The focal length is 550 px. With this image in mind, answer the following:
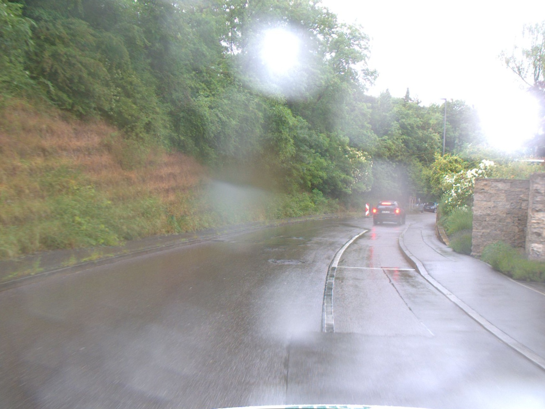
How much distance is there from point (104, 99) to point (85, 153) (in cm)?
215

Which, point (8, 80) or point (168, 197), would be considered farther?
point (168, 197)

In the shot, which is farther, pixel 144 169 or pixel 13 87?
pixel 144 169

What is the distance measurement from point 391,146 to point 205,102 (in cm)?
4537

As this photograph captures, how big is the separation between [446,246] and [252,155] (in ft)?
62.7

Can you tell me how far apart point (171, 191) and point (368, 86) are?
37599 mm

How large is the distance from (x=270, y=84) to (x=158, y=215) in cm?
1947

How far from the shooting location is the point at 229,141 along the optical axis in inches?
1200

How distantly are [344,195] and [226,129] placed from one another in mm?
28915

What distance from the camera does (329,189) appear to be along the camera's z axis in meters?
47.6

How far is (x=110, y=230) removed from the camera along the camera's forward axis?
626 inches

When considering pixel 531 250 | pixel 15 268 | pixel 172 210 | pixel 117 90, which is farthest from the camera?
pixel 172 210

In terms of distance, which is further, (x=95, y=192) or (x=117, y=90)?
(x=117, y=90)

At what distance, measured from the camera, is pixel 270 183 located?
37.8 meters

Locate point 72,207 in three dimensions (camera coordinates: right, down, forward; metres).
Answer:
(-5.31, 0.07, 14.91)

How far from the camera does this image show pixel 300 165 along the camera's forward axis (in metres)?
46.4

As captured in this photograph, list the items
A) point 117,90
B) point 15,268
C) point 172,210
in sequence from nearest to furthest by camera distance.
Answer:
1. point 15,268
2. point 117,90
3. point 172,210

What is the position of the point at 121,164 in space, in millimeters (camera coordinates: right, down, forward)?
(-5384, -1357, 19902)

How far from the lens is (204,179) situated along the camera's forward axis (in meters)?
26.4

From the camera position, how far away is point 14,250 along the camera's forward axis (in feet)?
37.7

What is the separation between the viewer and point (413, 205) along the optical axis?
66811 millimetres

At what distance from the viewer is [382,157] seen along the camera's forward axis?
59.3 meters

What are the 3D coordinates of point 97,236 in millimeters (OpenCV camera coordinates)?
(-4648, 798, 14898)
